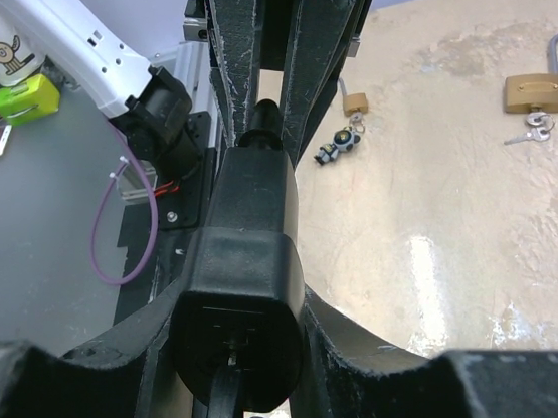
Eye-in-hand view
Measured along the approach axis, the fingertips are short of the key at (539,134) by 0.27 meters.
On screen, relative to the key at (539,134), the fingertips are lower.
